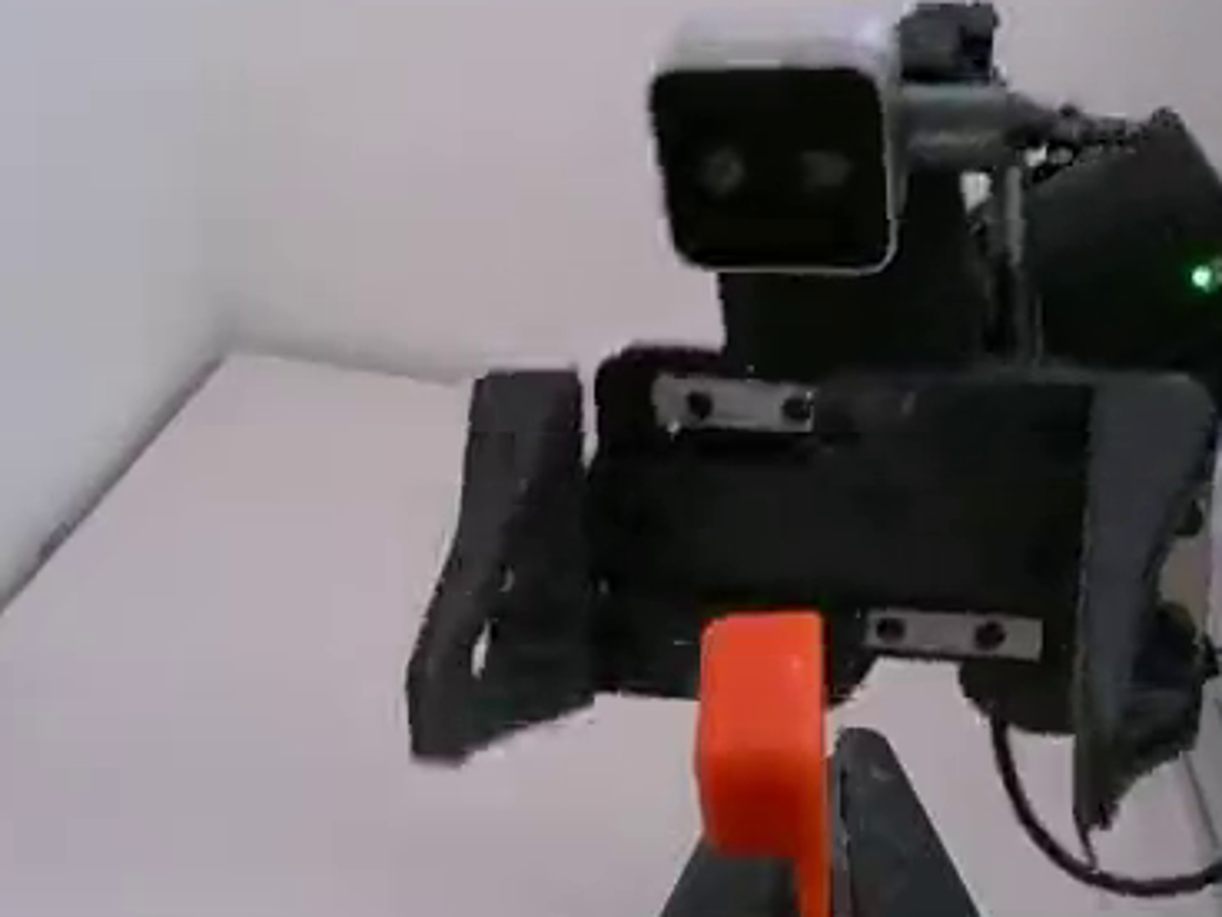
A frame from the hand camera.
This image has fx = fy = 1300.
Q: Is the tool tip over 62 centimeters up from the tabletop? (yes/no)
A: no
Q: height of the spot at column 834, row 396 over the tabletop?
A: 40.9 centimeters
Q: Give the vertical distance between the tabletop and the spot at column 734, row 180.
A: 44.7 centimeters
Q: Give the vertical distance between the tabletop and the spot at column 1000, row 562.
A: 38.6 centimeters
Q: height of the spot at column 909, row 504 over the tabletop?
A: 39.3 centimeters
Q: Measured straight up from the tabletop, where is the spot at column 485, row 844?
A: 0.0 centimeters
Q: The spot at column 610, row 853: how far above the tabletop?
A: 0.0 centimeters
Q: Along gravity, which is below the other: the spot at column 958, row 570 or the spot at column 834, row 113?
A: the spot at column 958, row 570
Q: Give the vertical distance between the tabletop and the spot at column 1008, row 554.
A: 38.8 centimeters
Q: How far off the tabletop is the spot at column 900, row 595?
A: 37.4 centimeters
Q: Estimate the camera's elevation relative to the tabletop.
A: 52.6 centimeters
